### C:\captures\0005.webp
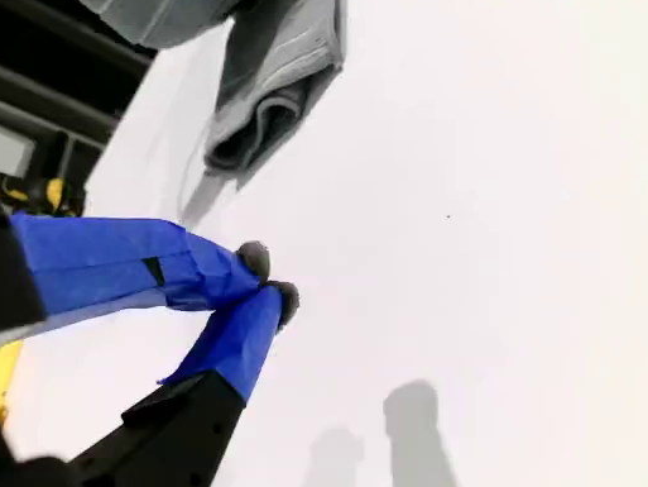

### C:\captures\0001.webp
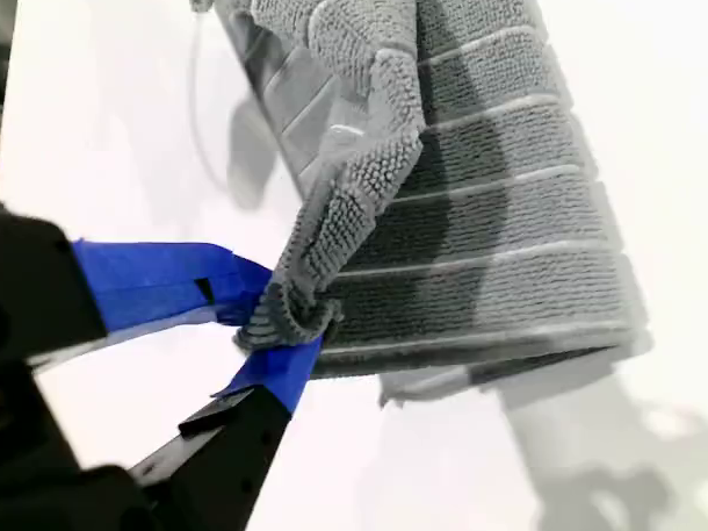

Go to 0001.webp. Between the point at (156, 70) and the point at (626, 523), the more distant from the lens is the point at (156, 70).
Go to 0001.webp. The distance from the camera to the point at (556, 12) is 18.8 centimeters.
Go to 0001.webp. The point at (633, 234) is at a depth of 18.0 centimeters.
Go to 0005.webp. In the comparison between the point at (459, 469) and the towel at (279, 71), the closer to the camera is the point at (459, 469).
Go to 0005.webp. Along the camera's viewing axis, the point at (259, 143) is 33.7 centimeters out.
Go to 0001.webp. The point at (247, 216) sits 32.0 centimeters from the camera.
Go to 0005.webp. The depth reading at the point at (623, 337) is 11.8 centimeters.
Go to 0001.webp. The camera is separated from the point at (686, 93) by 16.2 centimeters.
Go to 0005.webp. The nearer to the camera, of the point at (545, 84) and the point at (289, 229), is the point at (545, 84).
